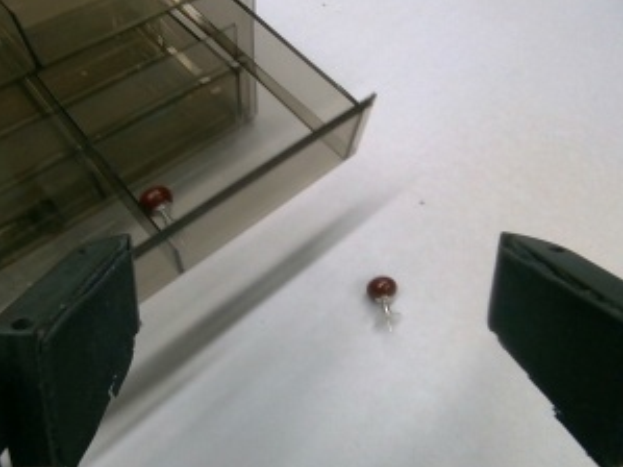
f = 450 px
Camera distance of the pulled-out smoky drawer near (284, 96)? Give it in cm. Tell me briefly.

Estimated at 17.5 cm.

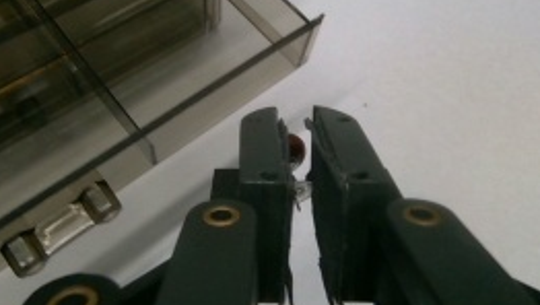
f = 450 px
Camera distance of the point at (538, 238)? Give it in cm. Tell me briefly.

Estimated at 20.4 cm.

